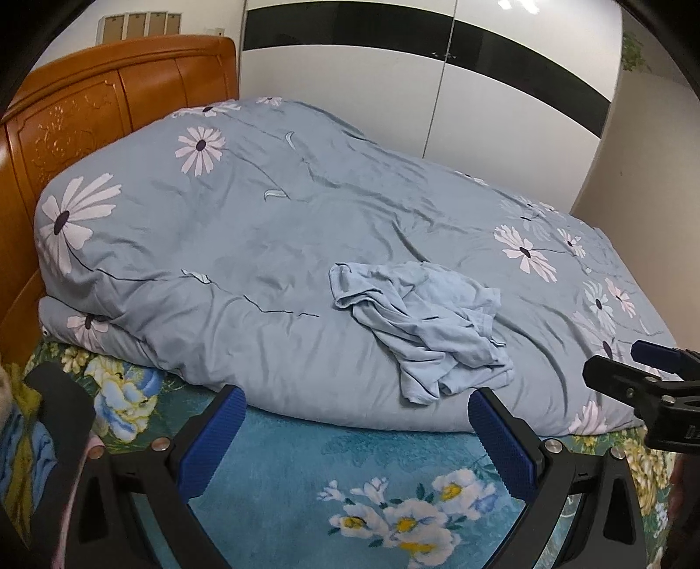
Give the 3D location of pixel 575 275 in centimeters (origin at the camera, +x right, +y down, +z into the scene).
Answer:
(65.8, -8.2, 59.0)

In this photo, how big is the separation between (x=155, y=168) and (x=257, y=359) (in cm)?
41.0

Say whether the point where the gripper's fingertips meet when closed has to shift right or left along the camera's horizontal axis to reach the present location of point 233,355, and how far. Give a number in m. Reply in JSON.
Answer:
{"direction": "left", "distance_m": 0.146}

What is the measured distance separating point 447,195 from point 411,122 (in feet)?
1.95

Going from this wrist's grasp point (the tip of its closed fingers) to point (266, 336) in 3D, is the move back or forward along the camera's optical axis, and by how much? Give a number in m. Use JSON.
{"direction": "forward", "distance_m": 0.202}

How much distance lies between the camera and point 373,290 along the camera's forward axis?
401mm

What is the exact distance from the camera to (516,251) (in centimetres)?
62.1

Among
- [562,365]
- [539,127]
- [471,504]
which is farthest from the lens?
[539,127]

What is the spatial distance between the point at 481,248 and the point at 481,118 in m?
0.90

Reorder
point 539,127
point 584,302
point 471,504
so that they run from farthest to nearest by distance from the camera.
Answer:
point 539,127 → point 584,302 → point 471,504

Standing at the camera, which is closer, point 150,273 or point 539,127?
point 150,273

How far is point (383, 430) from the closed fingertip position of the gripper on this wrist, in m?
0.24

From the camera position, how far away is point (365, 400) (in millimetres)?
315

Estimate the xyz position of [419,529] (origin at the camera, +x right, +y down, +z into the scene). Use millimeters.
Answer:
(83, 280, 237)

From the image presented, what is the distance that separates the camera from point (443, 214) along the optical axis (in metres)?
0.68

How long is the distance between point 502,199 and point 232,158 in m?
0.91

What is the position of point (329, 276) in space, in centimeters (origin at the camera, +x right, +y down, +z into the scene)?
(-4.0, -4.6, 46.3)

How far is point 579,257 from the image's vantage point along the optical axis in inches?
26.51

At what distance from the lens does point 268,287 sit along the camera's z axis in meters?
0.43

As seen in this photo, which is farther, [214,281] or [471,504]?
[214,281]

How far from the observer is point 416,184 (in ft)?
2.60

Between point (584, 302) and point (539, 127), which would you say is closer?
point (584, 302)

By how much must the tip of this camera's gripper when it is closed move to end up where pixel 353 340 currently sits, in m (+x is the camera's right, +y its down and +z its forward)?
(0.002, 0.015, 0.232)

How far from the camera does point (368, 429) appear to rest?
32.7 centimetres

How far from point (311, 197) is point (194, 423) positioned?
2.127 feet

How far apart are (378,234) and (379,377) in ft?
1.15

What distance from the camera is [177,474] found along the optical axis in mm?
56
